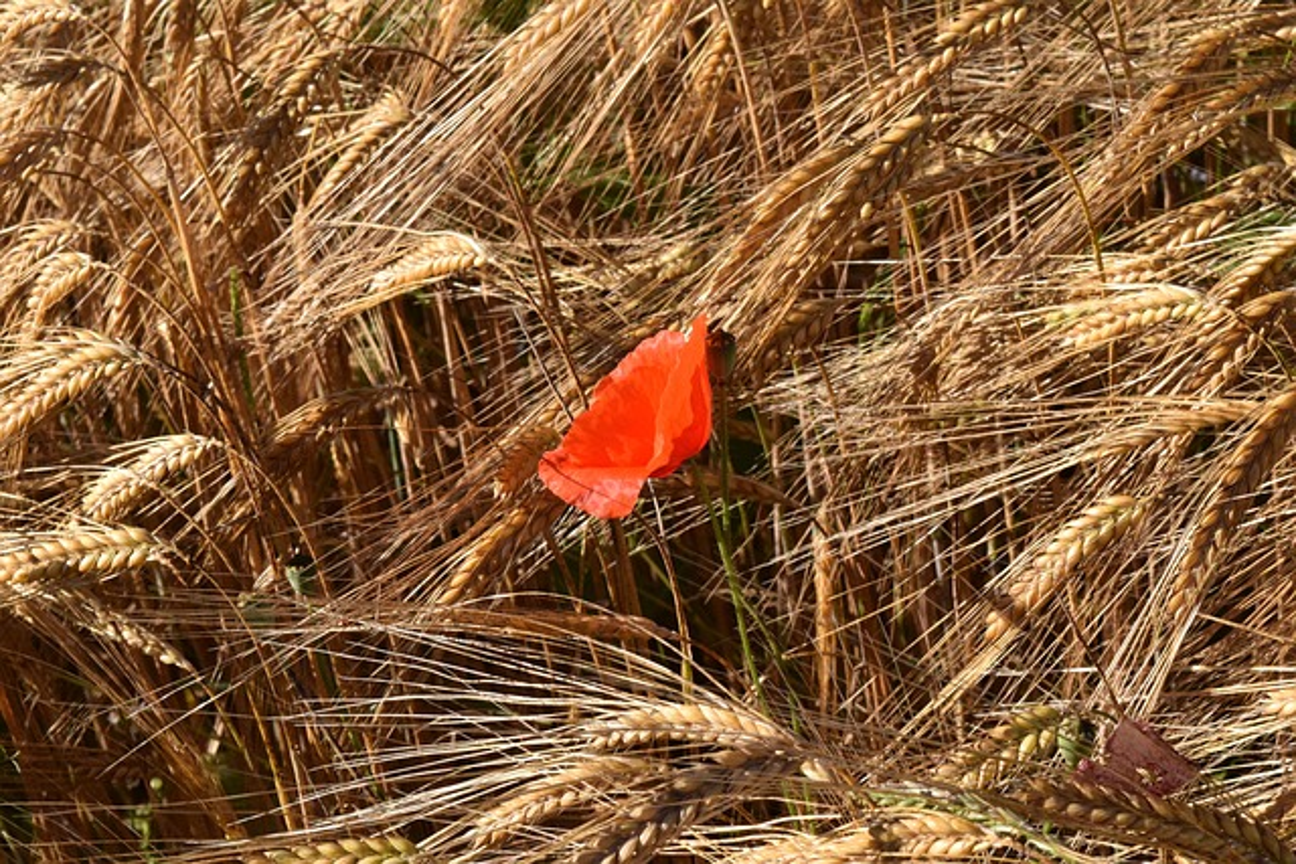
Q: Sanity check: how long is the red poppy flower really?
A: 0.069 meters
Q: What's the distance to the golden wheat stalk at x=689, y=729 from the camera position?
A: 0.684 meters
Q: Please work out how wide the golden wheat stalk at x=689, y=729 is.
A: 0.010 meters
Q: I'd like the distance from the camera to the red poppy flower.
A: 0.789 meters
